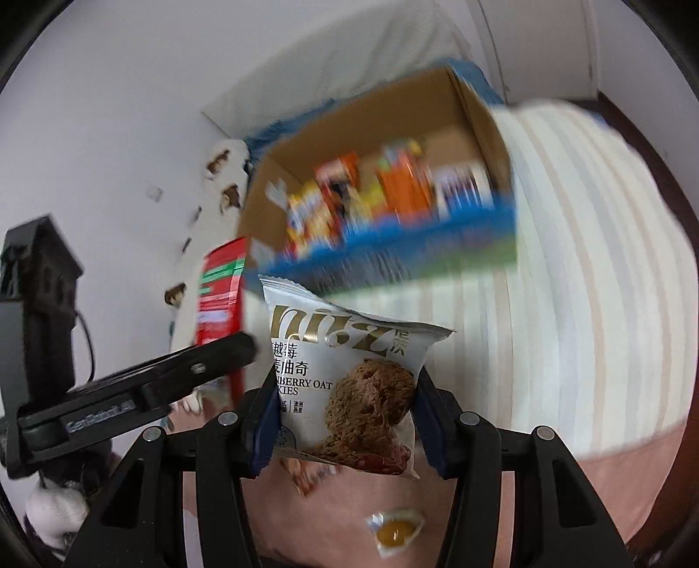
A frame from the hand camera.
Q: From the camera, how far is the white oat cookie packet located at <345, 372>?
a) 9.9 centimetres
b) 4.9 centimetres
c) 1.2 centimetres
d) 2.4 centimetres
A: a
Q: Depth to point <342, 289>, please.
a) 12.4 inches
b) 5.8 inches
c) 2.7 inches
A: a
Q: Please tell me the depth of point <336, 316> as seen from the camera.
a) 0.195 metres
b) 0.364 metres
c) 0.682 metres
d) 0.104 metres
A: d
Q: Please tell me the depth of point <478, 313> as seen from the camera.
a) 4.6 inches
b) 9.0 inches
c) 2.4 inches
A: b
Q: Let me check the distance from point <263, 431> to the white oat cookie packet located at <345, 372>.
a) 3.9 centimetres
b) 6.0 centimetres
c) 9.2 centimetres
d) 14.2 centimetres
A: a
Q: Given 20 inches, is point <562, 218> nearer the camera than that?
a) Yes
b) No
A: a
